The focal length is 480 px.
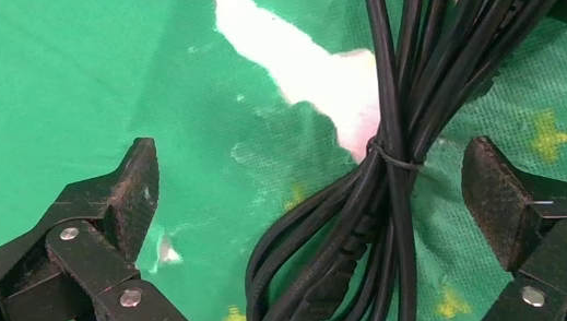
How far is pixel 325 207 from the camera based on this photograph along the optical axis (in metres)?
0.176

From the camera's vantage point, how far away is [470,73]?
13.7cm

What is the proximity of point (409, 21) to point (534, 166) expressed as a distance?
7.1 cm

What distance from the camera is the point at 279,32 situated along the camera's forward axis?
0.189m

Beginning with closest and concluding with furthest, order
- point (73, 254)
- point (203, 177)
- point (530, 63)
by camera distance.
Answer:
point (73, 254), point (530, 63), point (203, 177)

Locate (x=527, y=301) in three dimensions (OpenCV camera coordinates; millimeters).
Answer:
(43, 25, 85)

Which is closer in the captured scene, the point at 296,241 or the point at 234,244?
the point at 296,241

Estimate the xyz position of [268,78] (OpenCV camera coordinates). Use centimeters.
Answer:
(-0.6, -3.4, 19.6)

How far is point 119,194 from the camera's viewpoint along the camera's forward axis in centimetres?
12.4

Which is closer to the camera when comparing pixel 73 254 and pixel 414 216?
pixel 73 254

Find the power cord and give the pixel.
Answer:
(429, 78)

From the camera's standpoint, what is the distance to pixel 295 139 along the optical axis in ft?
0.648

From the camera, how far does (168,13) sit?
204 millimetres

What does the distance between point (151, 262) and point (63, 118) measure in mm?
84

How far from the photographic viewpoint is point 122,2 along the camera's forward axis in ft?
0.692

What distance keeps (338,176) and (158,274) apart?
107mm

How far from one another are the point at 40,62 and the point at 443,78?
0.639 ft

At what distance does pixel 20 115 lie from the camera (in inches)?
9.68
